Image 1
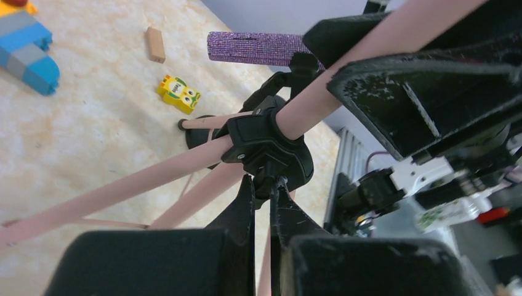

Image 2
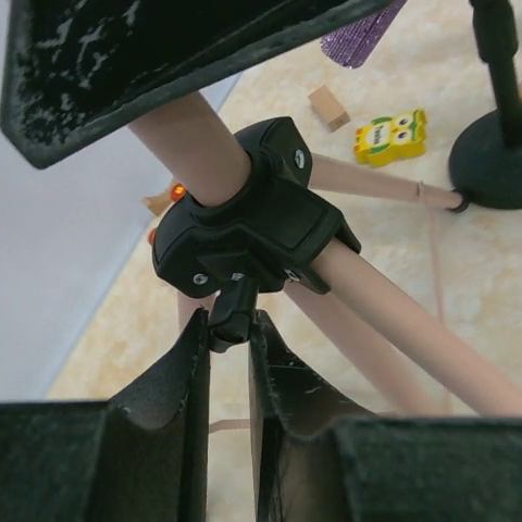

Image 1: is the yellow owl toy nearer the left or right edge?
left

